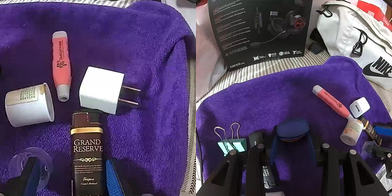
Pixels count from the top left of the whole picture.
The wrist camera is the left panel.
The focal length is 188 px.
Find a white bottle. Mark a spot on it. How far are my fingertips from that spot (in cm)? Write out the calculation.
Where the fingertips would meet: pixel (74, 166), depth ≈ 12.9 cm
White bottle: pixel (28, 105), depth ≈ 12.8 cm
Forward = object depth - fingertip depth = 12.8 - 12.9 = -0.1 cm
Right of the fingertips ≈ -3.2 cm
Down from the fingertips ≈ -4.3 cm
Straight-line distance = √(forward² + right² + down²) = √((-0.1)² + (-3.2)² + (-4.3)²) = 5.4 cm
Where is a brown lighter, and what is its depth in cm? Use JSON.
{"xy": [87, 166], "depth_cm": 11.9}
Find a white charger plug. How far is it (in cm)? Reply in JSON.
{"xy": [101, 90], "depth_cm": 12.9}
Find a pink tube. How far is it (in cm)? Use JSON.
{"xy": [61, 63], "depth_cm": 16.3}
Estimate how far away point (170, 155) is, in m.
0.100
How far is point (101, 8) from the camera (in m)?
0.173
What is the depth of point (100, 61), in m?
0.174
